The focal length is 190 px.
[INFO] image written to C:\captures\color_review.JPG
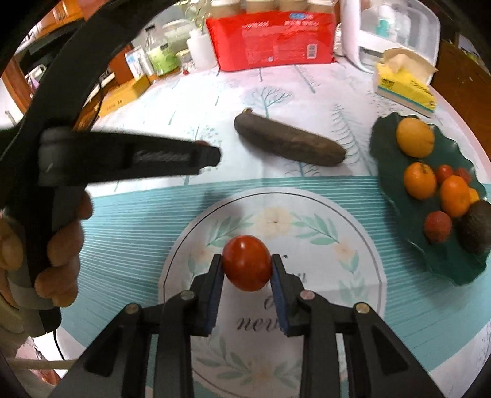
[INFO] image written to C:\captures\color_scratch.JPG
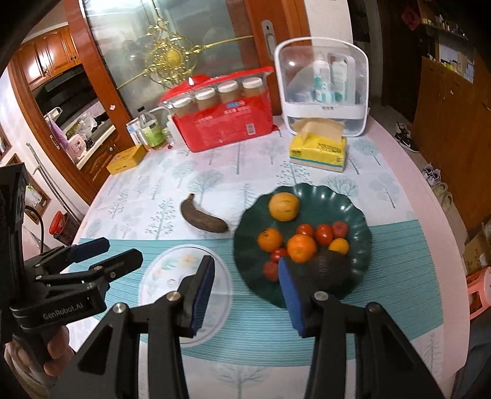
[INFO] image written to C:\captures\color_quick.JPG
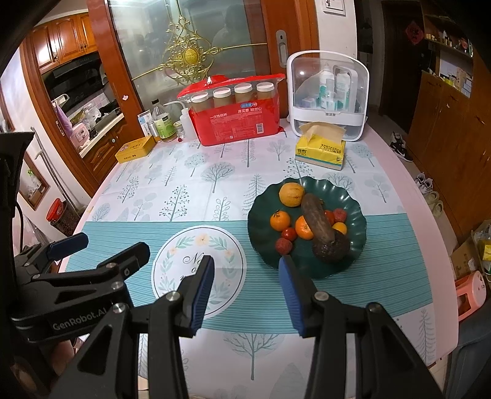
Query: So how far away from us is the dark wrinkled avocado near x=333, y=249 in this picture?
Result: about 0.269 meters
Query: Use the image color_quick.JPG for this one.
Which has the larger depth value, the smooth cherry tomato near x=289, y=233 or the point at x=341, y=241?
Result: the smooth cherry tomato near x=289, y=233
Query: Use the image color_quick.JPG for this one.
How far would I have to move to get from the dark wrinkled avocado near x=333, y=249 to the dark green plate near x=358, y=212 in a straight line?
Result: about 0.126 meters
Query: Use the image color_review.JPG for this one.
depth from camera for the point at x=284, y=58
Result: about 0.306 meters
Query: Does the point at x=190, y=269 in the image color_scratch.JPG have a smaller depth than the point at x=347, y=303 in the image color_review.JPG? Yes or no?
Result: no
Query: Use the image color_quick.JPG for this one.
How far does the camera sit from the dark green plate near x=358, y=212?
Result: about 0.332 meters
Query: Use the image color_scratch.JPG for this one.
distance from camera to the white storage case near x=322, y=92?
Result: about 0.392 meters
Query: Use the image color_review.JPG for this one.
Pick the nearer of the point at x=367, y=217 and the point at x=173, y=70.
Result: the point at x=367, y=217
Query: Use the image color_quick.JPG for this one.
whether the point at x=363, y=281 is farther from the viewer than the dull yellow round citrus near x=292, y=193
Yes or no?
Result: no
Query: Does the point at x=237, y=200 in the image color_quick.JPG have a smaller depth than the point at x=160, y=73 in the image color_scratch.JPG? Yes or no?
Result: yes
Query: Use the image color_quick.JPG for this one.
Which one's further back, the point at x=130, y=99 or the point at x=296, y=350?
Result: the point at x=130, y=99
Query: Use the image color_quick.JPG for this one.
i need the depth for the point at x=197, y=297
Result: about 0.080 meters
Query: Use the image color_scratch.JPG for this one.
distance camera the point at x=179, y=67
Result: about 0.500 meters
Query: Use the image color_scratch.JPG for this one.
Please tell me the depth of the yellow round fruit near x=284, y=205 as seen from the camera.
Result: about 0.309 meters
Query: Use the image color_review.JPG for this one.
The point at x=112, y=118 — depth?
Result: about 0.371 meters
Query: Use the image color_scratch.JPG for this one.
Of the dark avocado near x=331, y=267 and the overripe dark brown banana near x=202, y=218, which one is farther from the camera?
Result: the overripe dark brown banana
